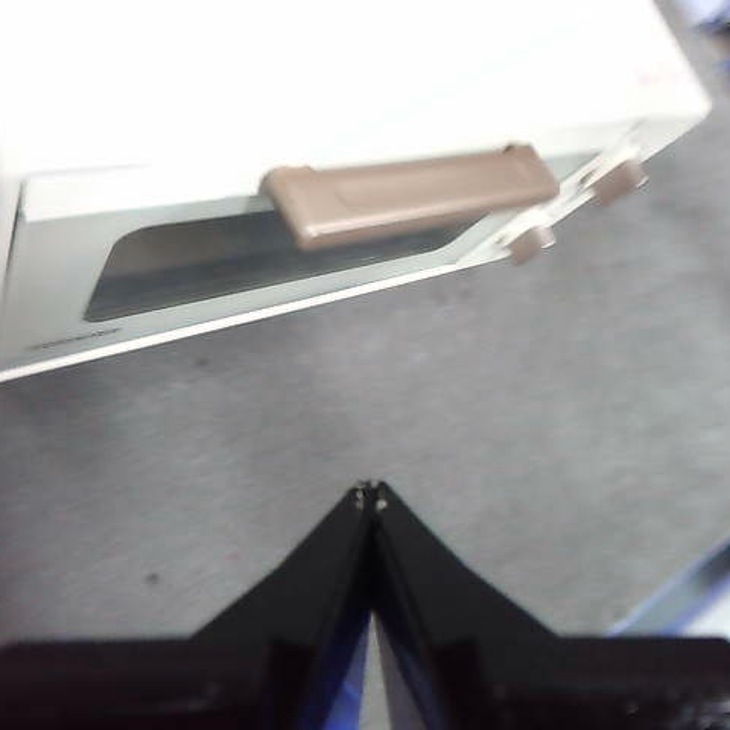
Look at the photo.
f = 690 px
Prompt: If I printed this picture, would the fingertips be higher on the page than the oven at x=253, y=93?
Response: no

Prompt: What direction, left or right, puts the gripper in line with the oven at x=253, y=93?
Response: left

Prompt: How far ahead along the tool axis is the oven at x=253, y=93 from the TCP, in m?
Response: 0.128 meters

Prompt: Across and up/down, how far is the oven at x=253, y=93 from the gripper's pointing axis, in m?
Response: 0.038 meters left, 0.075 meters up

